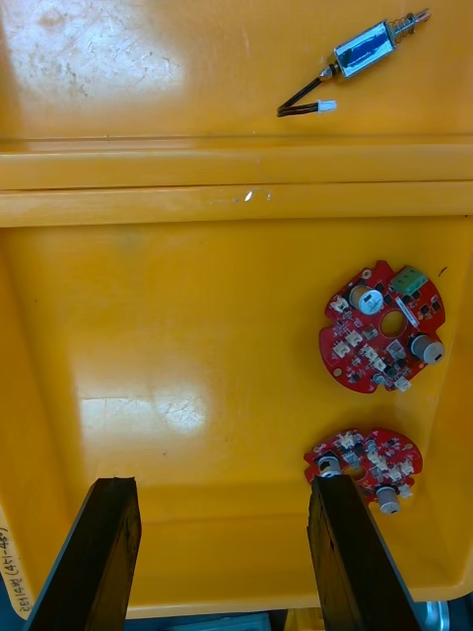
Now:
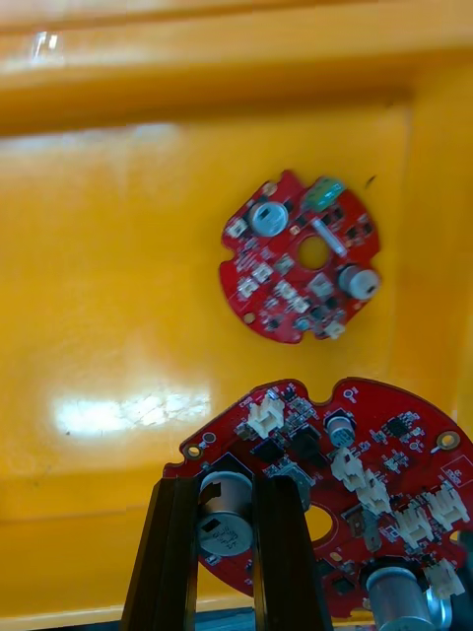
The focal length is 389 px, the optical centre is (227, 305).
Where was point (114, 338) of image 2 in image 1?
[220, 379]
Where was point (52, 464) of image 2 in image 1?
[145, 478]
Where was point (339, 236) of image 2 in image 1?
[414, 311]
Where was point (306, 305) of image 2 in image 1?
[384, 364]
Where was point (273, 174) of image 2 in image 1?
[369, 261]
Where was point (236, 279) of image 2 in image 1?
[332, 342]
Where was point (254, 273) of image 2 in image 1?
[347, 338]
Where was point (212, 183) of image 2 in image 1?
[320, 265]
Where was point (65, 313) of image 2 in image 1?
[184, 356]
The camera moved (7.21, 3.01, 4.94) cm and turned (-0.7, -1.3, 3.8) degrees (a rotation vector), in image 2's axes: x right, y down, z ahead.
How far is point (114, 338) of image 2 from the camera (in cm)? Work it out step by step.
Match in image 1: (220, 379)
Lens distortion: small
Without the rotation = (220, 379) rotated by (0.7, 1.3, -3.8) degrees = (234, 374)
Shift in x = 234 - 114 = 120 px
Pixels from centre = 234 - 227 = 7 px
Depth = (focal length * move right - pixels from centre * move ahead) / shift = (389 * 7.21 - 7 * 4.94) / 120 = (2804.69 - 34.58) / 120 = 2770.11 / 120 = 23.1 cm
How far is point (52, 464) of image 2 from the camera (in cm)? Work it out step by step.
Match in image 1: (145, 478)
Lens distortion: small
Without the rotation = (145, 478) rotated by (0.7, 1.3, -3.8) degrees = (166, 476)
Shift in x = 166 - 52 = 114 px
Pixels from centre = 166 - 227 = -61 px
Depth = (focal length * move right - pixels from centre * move ahead) / shift = (389 * 7.21 - (-61) * 4.94) / 114 = (2804.69 - (-301.34)) / 114 = 3106.03 / 114 = 27.2 cm
